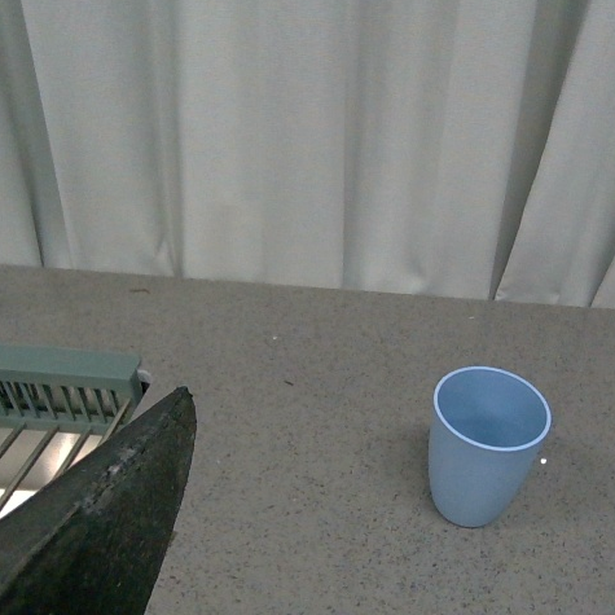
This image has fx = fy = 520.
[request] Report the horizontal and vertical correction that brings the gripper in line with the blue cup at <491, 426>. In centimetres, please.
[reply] right: 9 centimeters, down: 21 centimeters
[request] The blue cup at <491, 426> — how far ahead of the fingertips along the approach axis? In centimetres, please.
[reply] 22 centimeters
